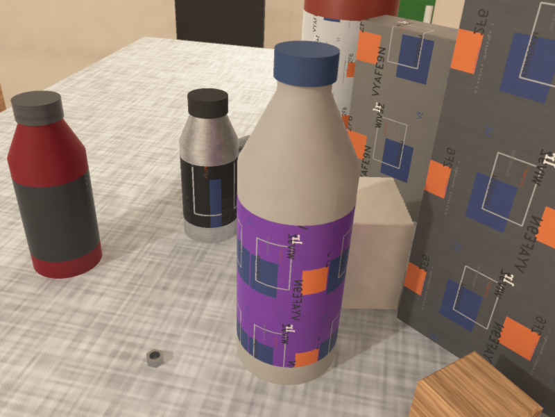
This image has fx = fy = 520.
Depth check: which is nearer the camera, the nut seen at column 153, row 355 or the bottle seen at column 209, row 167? Closer: the nut
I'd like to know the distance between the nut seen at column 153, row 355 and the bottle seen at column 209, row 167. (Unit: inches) About 5.6 inches apart.
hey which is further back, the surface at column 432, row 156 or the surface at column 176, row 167 The surface at column 176, row 167.
